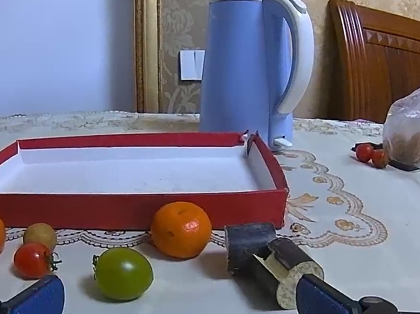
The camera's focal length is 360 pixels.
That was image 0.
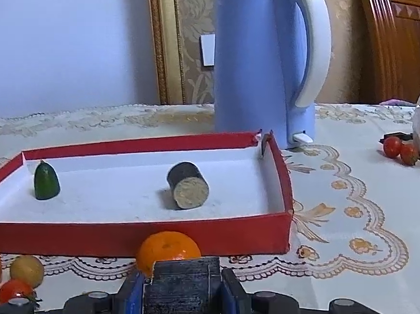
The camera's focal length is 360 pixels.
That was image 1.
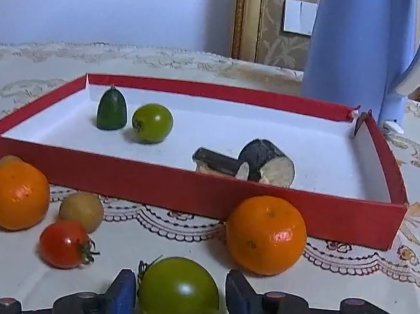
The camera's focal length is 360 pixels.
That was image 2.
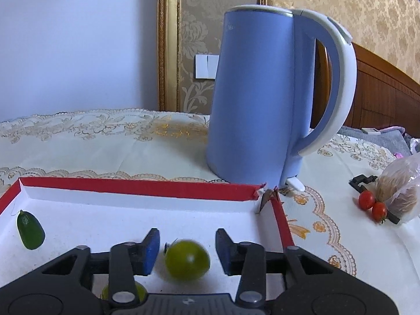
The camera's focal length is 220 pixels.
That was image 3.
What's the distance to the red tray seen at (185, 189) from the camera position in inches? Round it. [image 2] 9 inches
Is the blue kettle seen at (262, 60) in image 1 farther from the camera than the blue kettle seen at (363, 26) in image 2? yes
